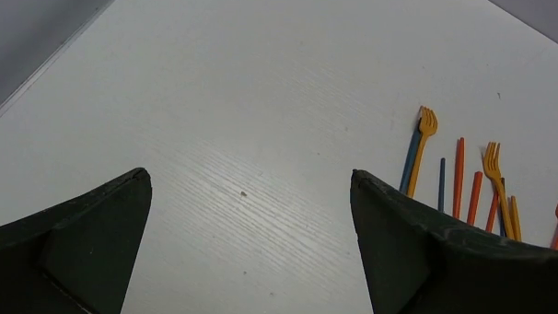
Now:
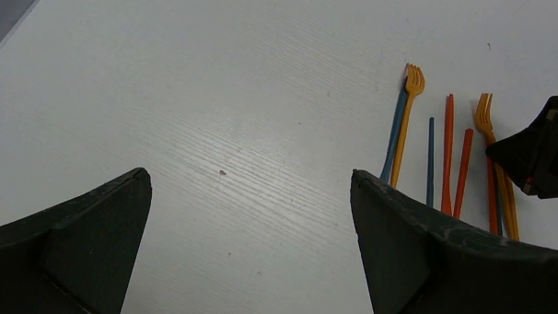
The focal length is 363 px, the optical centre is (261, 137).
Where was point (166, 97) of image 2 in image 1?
[196, 119]
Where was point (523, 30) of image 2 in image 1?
[531, 84]
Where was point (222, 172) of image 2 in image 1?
[243, 193]
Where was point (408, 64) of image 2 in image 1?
[422, 107]
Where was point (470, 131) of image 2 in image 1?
[480, 173]
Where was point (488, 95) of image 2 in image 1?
[496, 144]
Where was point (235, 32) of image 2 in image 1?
[263, 65]
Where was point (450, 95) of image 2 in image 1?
[461, 138]
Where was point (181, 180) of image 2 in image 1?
[204, 198]
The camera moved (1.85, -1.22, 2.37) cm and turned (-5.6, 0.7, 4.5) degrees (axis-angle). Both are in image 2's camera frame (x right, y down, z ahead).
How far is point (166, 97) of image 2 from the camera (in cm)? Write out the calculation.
In image 1: (196, 119)
Lens distortion: small
With the camera's turn undone = (196, 119) rotated by (5.6, -0.7, -4.5) degrees = (188, 89)
Disparity in x = 188 − 166 = 22 px
Pixels from centre = 188 − 261 = -73 px
Depth = (focal length × move right − pixels from centre × move ahead) / disparity = (363 × 1.85 − (-73) × 2.37) / 22 = (671.55 − (-173.01)) / 22 = 844.56 / 22 = 38.4 cm
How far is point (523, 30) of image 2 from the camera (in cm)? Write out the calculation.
In image 1: (531, 84)
Lens distortion: small
With the camera's turn undone = (531, 84) rotated by (5.6, -0.7, -4.5) degrees = (524, 26)
Disparity in y = 26 − 30 = -4 px, too small to triangulate
Depth ≈ 51.3 cm
